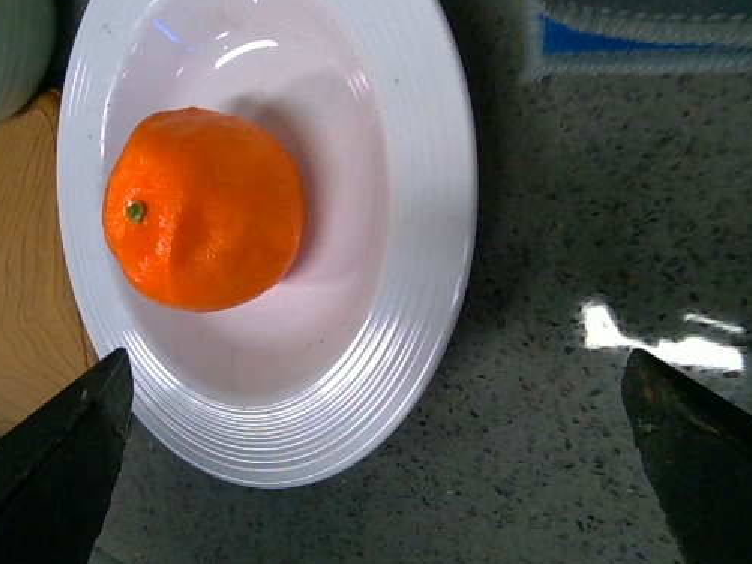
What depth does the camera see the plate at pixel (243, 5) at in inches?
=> It's about 8.7 in away.
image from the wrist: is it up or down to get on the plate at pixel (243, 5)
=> Up, in the image.
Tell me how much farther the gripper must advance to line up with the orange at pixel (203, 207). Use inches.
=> About 3.4 in.
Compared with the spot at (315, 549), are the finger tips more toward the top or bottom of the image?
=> The finger tips are nearer the top of the image than the spot at (315, 549).
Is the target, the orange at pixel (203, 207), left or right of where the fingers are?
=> That's left.
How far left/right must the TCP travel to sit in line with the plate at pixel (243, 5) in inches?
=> For the plate at pixel (243, 5): 1.4 in to the left.
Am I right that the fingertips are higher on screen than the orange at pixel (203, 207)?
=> No.
